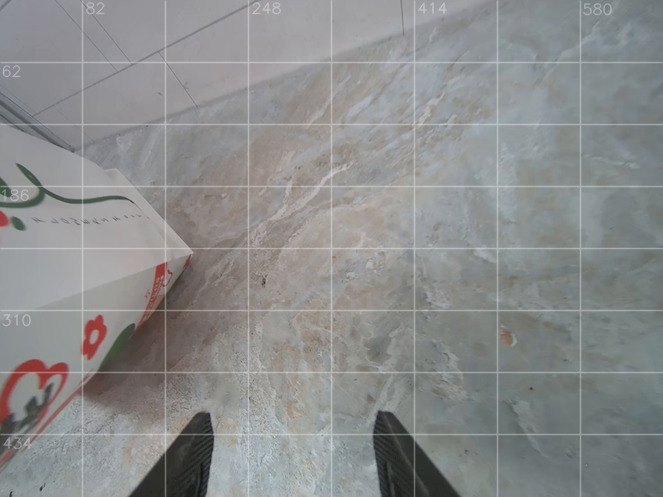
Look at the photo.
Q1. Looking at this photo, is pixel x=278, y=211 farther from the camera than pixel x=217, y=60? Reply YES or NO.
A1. NO

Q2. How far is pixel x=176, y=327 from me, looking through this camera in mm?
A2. 253 millimeters

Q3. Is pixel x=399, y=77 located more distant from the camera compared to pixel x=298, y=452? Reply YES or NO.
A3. YES

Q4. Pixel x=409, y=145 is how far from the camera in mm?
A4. 265 millimeters

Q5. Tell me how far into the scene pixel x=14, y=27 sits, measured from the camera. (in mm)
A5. 384 millimeters

